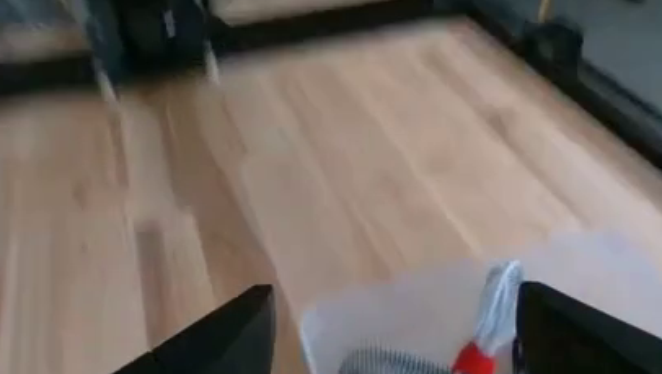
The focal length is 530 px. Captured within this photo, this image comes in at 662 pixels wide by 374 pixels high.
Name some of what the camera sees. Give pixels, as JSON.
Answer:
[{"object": "red tie", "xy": [473, 361]}]

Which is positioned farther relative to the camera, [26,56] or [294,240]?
[26,56]

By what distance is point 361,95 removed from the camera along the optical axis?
524mm

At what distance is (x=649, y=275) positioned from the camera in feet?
1.123

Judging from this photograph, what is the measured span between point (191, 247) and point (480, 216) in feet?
0.700

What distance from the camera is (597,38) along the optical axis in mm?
2440

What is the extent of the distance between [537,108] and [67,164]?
0.426 m

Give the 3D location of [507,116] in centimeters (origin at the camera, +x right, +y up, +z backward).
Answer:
(16.6, 6.5, -48.9)

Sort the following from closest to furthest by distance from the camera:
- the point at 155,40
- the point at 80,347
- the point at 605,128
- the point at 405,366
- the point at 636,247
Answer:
1. the point at 405,366
2. the point at 80,347
3. the point at 636,247
4. the point at 605,128
5. the point at 155,40

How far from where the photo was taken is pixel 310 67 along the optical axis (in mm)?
569

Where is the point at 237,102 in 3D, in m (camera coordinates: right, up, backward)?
(-0.091, 0.082, -0.524)

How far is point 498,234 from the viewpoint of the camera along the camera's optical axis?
1.237 feet

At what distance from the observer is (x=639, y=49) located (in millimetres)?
2349

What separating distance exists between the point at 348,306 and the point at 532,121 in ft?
0.868

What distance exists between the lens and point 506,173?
42.8 cm

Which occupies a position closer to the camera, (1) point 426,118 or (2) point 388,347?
(2) point 388,347

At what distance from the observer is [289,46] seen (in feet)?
1.981

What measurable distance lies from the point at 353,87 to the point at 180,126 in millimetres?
173
